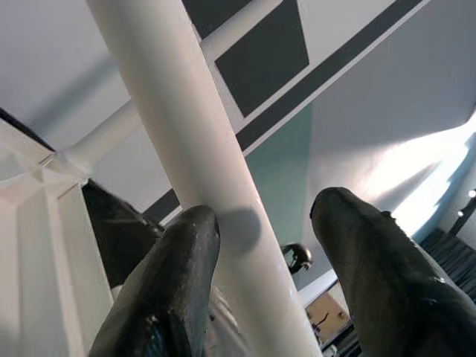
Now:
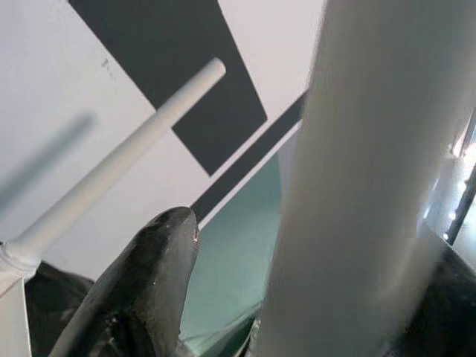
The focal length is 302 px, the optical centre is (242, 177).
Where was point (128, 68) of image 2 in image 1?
out of view
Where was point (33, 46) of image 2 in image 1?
out of view
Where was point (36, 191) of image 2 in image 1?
[84, 108]
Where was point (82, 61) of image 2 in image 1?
out of view
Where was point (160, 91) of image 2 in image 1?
[210, 17]
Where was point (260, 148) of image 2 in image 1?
[296, 94]
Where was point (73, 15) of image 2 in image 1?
out of view
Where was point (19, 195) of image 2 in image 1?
[68, 109]
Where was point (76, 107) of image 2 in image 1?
hidden
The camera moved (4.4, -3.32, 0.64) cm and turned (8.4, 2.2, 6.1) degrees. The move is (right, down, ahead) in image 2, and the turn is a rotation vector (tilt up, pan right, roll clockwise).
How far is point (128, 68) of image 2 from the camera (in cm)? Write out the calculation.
Match in image 1: out of view, so can't triangulate
Depth ~ 45.2 cm
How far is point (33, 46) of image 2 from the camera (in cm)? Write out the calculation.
Match in image 1: out of view, so can't triangulate
Depth ~ 36.2 cm
